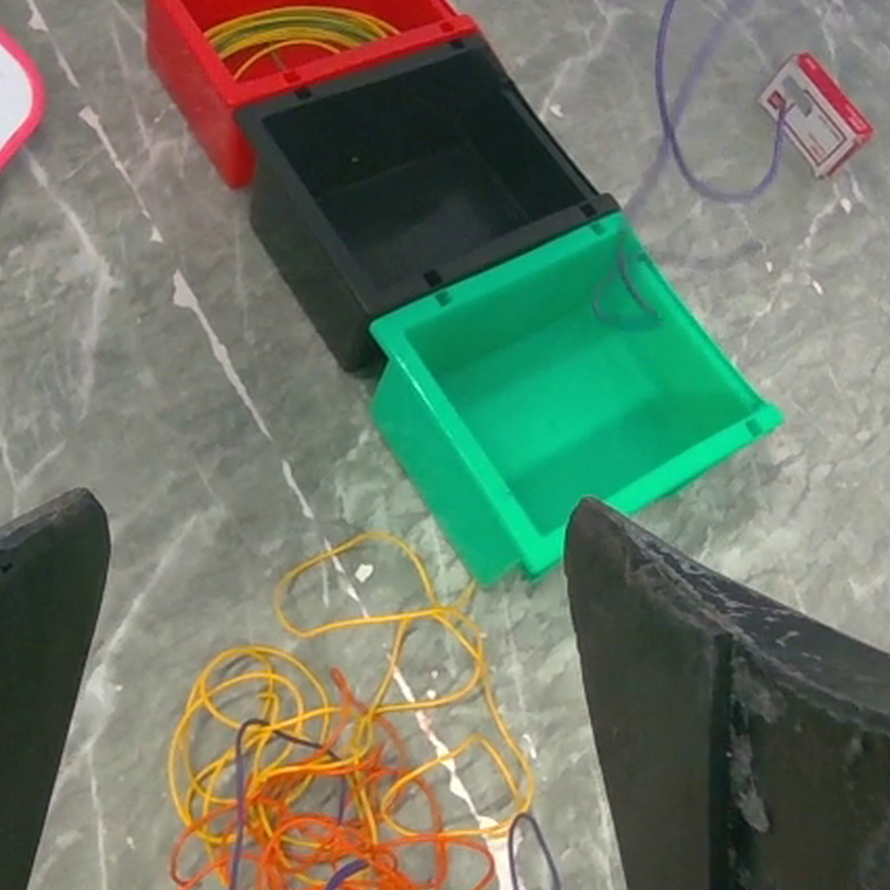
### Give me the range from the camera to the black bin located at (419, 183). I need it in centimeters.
50.7 cm

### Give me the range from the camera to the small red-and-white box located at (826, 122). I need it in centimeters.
55.8 cm

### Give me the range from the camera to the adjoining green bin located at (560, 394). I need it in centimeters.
46.5 cm

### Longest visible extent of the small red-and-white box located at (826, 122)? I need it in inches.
2.8 in

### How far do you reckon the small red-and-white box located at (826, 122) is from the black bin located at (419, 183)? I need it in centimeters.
26.5 cm

